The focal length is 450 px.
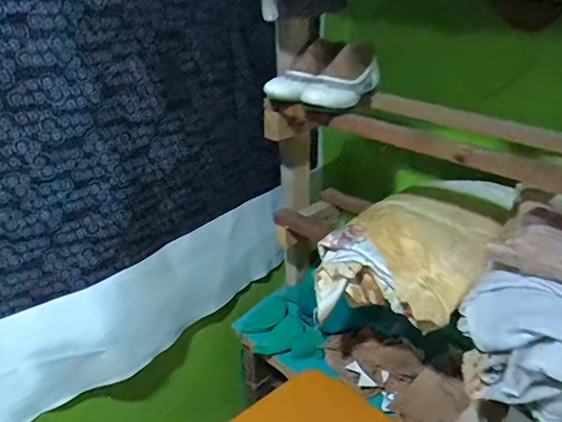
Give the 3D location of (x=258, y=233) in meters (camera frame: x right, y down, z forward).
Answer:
(-0.056, 0.055, 1.106)

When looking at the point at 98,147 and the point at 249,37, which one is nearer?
the point at 98,147

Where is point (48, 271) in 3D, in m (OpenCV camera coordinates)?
(-0.372, 0.097, 0.717)

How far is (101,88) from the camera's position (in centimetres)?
67.6

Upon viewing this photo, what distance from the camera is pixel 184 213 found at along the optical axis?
89.4 cm

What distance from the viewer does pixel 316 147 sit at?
3.786 ft

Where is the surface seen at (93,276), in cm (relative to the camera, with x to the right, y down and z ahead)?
(-32.2, 11.2, 76.8)

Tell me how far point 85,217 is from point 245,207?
414mm

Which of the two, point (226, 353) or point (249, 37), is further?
point (226, 353)

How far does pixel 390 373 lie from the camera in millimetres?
885

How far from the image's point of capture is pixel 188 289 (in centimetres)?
104.7

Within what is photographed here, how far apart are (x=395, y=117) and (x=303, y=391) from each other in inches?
20.58

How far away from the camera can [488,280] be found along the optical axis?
0.64 meters

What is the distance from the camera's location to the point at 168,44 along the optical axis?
2.497 feet

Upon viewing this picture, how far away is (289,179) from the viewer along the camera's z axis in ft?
3.32

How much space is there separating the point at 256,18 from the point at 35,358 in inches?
28.89

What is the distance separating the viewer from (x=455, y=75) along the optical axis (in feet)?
3.35

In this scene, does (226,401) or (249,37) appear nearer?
(249,37)

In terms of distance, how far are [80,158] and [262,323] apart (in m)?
0.57

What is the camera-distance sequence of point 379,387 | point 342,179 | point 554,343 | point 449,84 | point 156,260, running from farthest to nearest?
point 342,179 → point 449,84 → point 156,260 → point 379,387 → point 554,343

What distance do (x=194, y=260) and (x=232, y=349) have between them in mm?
301

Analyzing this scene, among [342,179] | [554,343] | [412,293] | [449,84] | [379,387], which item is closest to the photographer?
[554,343]

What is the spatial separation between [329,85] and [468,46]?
13.23 inches
